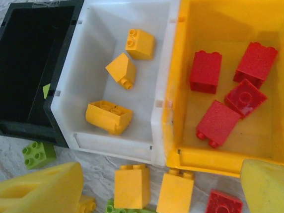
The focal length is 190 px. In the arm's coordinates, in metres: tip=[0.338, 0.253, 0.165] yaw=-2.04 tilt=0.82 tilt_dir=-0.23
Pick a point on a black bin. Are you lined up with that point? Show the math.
Black bin: at (29, 52)
Going straight down, the gripper lands at: (189, 168)
Gap right in the picture: about -0.229 m
Gap up in the picture: about 0.170 m
Picture right, in the arm's axes = (cos(yaw), sin(yaw)) = (cos(-2.04), sin(-2.04)) = (-0.452, -0.892)
Picture up, in the arm's axes = (-sin(yaw), cos(yaw)) = (0.892, -0.452)
Move = gap right * picture right + gap up * picture up = -0.229 * (-0.452, -0.892) + 0.170 * (0.892, -0.452) = (0.255, 0.127) m
New position = tip + move = (0.338, 0.253) + (0.255, 0.127) = (0.593, 0.380) m
Distance to move = sqrt(0.255^2 + 0.127^2) = 0.285 m
Lined up (within 0.02 m)? 0.285 >= 0.02, so no
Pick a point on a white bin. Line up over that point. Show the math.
White bin: at (95, 32)
Going straight down, the gripper lands at: (189, 168)
Gap right in the picture: about -0.106 m
Gap up in the picture: about 0.164 m
Picture right, in the arm's axes = (cos(yaw), sin(yaw)) = (cos(-2.04), sin(-2.04)) = (-0.452, -0.892)
Picture up, in the arm's axes = (-sin(yaw), cos(yaw)) = (0.892, -0.452)
Move = gap right * picture right + gap up * picture up = -0.106 * (-0.452, -0.892) + 0.164 * (0.892, -0.452) = (0.194, 0.020) m
New position = tip + move = (0.338, 0.253) + (0.194, 0.020) = (0.532, 0.273) m
Distance to move = sqrt(0.194^2 + 0.020^2) = 0.195 m
Lined up before the move (within 0.02 m)? 0.195 >= 0.02, so no
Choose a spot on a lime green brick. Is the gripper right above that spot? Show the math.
Lime green brick: at (39, 153)
Going straight down, the gripper lands at: (189, 168)
Gap right in the picture: about -0.196 m
Gap up in the picture: about 0.021 m
Picture right, in the arm's axes = (cos(yaw), sin(yaw)) = (cos(-2.04), sin(-2.04)) = (-0.452, -0.892)
Picture up, in the arm's axes = (-sin(yaw), cos(yaw)) = (0.892, -0.452)
Move = gap right * picture right + gap up * picture up = -0.196 * (-0.452, -0.892) + 0.021 * (0.892, -0.452) = (0.107, 0.165) m
New position = tip + move = (0.338, 0.253) + (0.107, 0.165) = (0.445, 0.418) m
Distance to move = sqrt(0.107^2 + 0.165^2) = 0.197 m
Lined up (within 0.02 m)? 0.197 >= 0.02, so no
